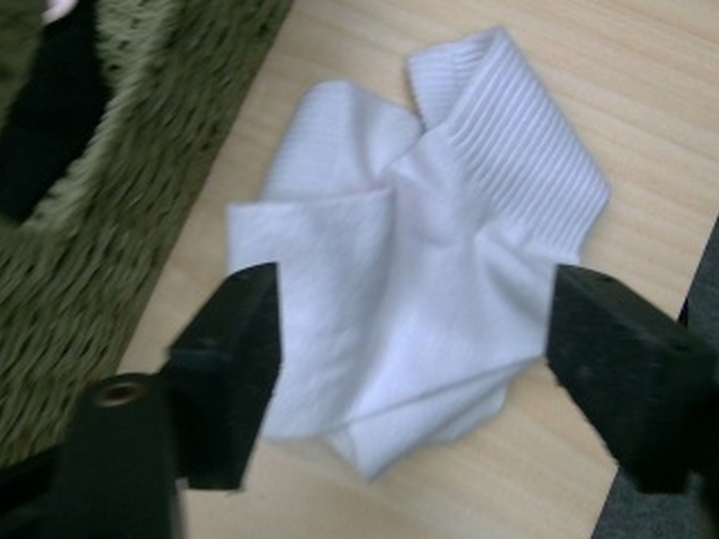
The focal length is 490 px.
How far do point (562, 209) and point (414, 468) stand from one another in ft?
0.385

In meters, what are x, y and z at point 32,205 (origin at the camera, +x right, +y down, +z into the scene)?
(-0.134, -0.026, 0.202)

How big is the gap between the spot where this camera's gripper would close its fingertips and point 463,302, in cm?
8.4

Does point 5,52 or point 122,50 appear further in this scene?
point 122,50

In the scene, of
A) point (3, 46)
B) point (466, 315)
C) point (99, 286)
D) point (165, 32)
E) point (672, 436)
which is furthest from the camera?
point (466, 315)

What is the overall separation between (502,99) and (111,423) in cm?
18.5

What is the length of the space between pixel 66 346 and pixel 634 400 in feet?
0.538

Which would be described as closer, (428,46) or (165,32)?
(165,32)

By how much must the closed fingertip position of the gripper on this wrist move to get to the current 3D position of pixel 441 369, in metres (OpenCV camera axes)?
(0.019, 0.031, 0.072)

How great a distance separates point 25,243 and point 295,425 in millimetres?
105

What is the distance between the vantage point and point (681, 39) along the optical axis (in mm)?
196

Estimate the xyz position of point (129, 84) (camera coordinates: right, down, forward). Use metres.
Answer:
(-0.063, -0.051, 0.136)

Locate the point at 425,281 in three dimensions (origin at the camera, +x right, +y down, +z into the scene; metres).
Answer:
(0.026, 0.005, 0.191)

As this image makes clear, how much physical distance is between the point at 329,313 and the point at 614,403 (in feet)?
0.373

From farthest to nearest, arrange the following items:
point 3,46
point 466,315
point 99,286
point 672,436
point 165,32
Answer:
1. point 466,315
2. point 99,286
3. point 165,32
4. point 3,46
5. point 672,436

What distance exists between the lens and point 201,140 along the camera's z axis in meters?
0.186

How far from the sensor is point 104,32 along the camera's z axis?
0.208 meters

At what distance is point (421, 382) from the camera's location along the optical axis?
183 millimetres

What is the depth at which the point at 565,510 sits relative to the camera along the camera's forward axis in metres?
0.185

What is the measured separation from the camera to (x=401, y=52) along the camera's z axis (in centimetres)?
20.4

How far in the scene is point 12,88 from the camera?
10.3 centimetres

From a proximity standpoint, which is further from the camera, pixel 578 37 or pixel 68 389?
pixel 578 37

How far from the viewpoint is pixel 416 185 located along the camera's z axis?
0.641 feet

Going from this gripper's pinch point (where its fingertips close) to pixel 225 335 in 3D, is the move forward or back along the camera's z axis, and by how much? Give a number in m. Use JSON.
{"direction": "back", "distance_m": 0.041}

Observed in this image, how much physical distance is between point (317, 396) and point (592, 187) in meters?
0.133

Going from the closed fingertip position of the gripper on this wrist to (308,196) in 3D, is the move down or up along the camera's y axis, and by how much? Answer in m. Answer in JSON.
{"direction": "up", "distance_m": 0.035}

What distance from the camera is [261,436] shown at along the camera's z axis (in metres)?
0.194
